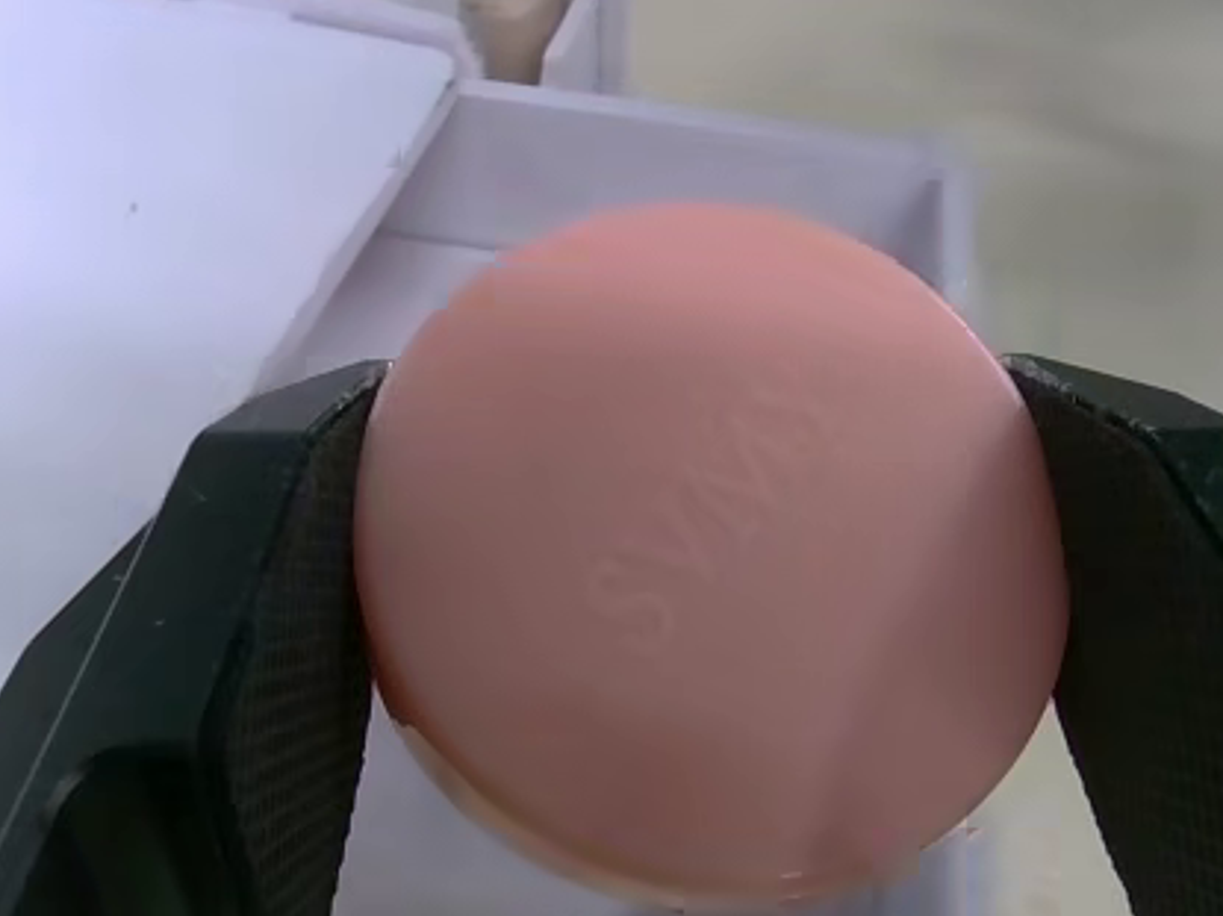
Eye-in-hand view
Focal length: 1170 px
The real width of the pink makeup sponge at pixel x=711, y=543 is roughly 4.9 centimetres.
